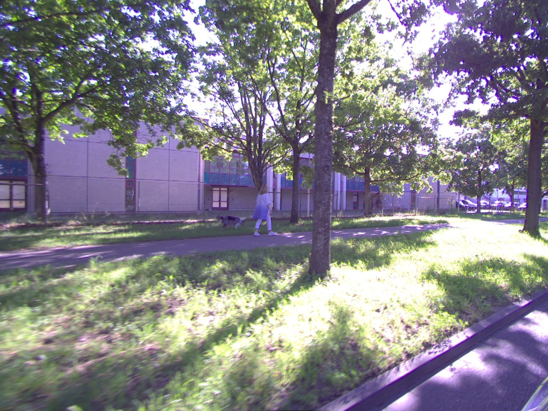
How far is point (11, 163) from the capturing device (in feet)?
86.9

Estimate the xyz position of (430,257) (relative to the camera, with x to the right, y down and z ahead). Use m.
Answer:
(3.88, 1.23, 8.24)

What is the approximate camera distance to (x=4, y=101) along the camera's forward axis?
44.1ft

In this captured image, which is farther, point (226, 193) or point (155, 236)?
point (226, 193)

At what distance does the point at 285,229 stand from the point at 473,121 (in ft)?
34.9

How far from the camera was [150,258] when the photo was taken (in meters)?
6.71

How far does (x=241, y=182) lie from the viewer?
37335 mm

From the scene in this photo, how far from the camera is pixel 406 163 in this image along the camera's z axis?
20435mm

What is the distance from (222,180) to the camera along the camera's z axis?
36.1 meters

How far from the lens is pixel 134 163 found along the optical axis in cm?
2642

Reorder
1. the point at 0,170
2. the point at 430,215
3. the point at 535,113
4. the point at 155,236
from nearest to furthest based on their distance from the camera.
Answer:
the point at 155,236
the point at 535,113
the point at 430,215
the point at 0,170

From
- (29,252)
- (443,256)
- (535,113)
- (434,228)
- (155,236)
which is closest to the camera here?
(29,252)

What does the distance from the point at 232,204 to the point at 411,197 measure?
2564cm

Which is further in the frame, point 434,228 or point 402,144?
point 402,144

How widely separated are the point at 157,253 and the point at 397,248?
629 cm

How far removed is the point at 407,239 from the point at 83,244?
905cm

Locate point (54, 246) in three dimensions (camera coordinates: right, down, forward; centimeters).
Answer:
(-499, 91, 803)

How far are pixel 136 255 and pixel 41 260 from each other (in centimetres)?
163

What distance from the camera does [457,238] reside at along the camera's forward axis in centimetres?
1155

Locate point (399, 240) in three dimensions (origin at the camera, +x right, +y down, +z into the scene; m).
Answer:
(3.91, 1.05, 10.42)

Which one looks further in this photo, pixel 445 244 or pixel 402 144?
pixel 402 144

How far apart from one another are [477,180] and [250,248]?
4011 centimetres

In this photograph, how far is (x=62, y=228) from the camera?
11455mm
